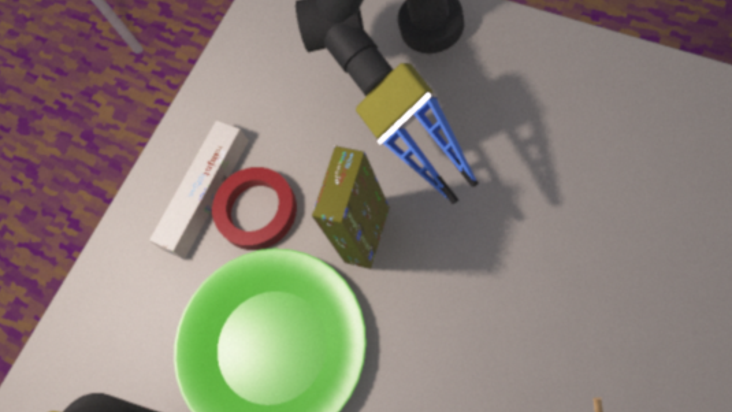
The depth of the surface at 344,284 is 108.4 centimetres.
The depth of the box at 352,207 is 96.7 centimetres.
The depth of the plate at 270,348 is 109.0 centimetres.
